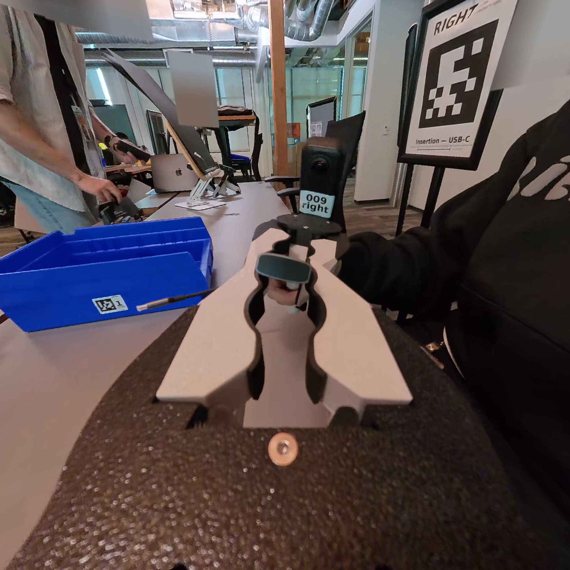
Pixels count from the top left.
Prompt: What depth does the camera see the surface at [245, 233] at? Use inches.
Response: Close to 29.2 in.

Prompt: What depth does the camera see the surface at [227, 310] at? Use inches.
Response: Close to 3.7 in.

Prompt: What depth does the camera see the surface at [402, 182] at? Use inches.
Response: Close to 143.5 in.

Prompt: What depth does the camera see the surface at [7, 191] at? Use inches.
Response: Close to 103.6 in.

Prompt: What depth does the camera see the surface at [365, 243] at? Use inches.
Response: Close to 15.0 in.

